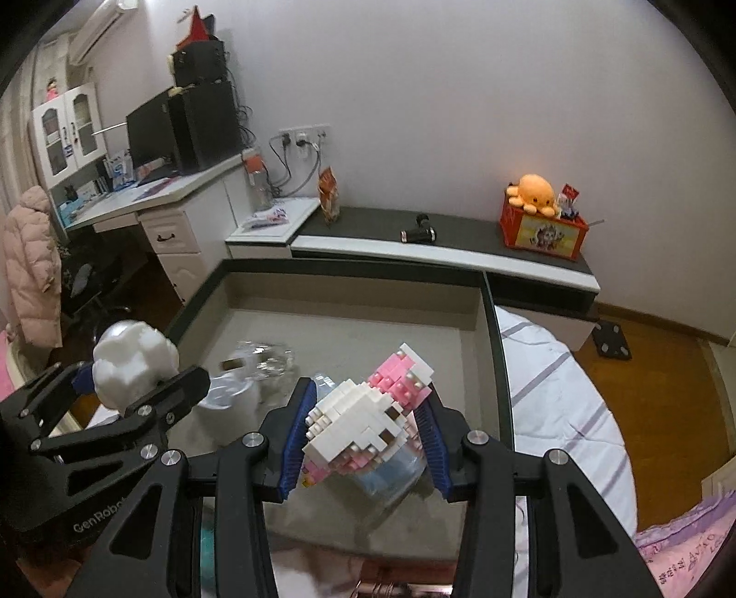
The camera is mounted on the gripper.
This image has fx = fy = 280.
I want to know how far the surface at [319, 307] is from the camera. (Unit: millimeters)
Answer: Approx. 292 mm
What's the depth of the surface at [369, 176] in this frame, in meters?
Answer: Approx. 1.093 m
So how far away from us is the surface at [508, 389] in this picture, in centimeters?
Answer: Approx. 15.8 cm
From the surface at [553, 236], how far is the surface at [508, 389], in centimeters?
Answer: Approx. 97.5 cm
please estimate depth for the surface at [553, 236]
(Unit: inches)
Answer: Approx. 33.1 in
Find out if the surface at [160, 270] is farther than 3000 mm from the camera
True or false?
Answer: False
